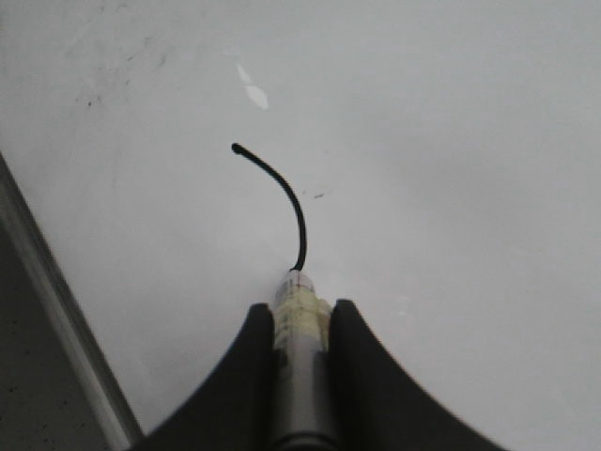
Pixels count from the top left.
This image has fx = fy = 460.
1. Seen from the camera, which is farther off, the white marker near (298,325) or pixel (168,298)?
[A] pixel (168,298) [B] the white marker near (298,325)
[A]
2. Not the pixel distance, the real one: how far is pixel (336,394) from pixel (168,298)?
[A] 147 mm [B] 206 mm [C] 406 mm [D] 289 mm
[A]
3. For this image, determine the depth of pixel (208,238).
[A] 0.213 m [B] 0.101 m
[A]
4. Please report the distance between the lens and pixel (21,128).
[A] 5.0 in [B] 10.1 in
[B]
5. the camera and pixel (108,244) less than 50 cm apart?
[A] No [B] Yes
[B]
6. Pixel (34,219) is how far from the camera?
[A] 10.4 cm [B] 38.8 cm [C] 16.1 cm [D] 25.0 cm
[D]
